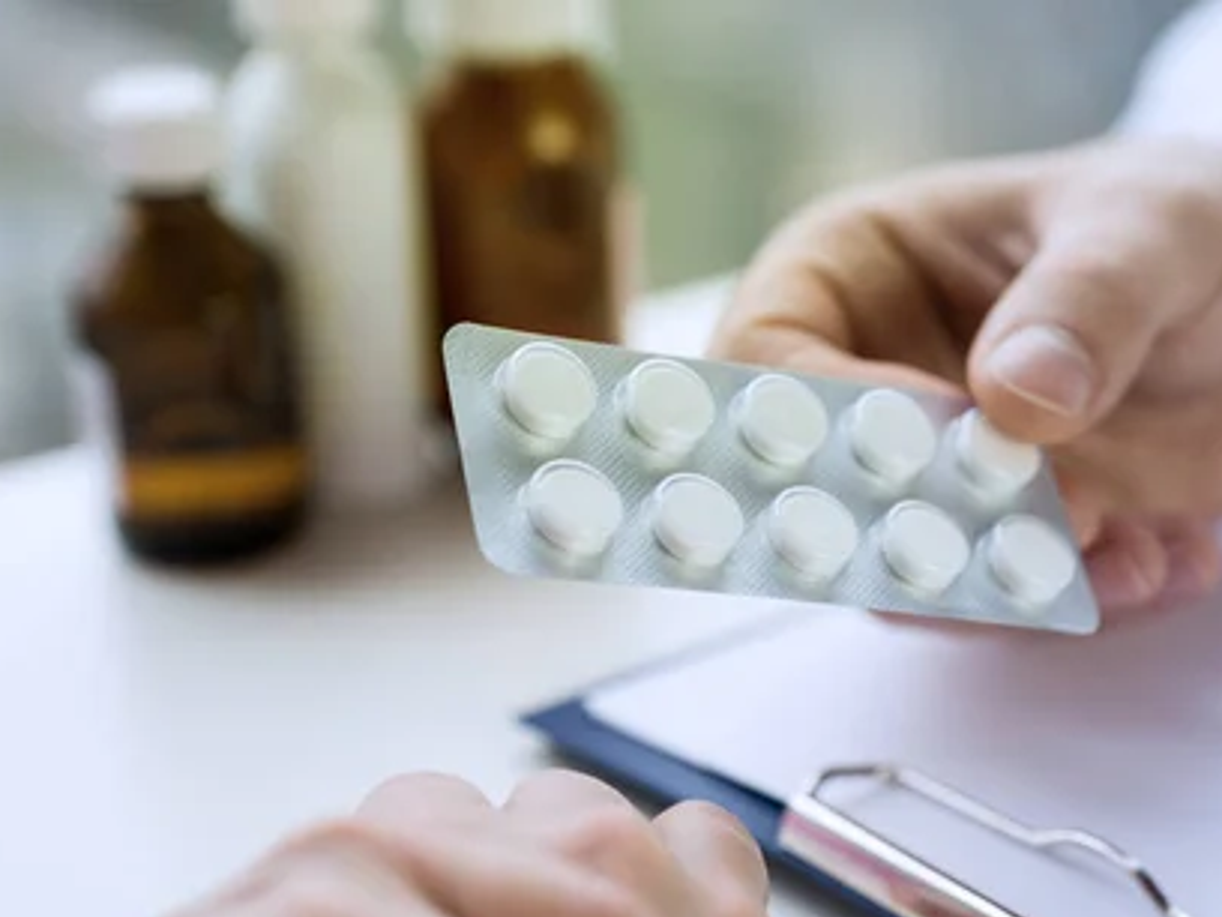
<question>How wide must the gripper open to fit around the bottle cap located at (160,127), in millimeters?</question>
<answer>27</answer>
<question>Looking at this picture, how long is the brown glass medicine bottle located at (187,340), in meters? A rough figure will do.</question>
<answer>0.10</answer>
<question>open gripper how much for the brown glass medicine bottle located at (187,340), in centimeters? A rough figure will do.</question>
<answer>4</answer>
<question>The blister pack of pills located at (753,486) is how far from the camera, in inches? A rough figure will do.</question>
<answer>19</answer>
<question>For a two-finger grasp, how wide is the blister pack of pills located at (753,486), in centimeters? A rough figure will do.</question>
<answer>3</answer>
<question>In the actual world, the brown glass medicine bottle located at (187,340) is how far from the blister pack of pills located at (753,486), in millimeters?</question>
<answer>168</answer>
